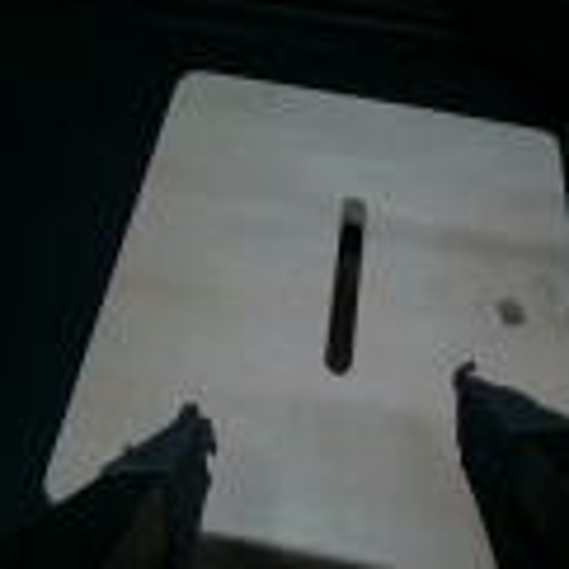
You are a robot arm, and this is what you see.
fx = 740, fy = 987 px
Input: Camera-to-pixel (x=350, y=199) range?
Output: about 259 millimeters
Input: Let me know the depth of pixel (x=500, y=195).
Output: about 261 millimeters
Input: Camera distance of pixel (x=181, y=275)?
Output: about 239 millimeters
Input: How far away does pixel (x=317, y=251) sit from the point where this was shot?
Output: about 245 millimeters
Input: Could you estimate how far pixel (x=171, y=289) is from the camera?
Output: about 236 millimeters
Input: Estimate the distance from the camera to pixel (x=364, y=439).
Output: about 207 millimeters
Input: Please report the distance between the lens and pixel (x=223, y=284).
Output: about 237 millimeters
